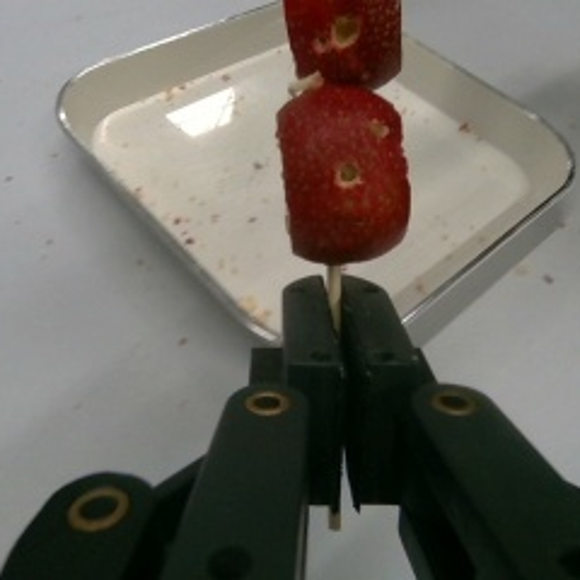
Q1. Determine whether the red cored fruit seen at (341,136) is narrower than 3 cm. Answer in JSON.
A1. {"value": true}

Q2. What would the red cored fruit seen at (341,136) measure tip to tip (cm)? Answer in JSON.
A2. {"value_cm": 2.8}

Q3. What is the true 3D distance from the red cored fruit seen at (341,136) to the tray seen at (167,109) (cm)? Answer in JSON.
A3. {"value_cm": 15.1}

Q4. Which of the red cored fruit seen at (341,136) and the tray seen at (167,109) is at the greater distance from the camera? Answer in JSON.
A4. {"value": "tray"}

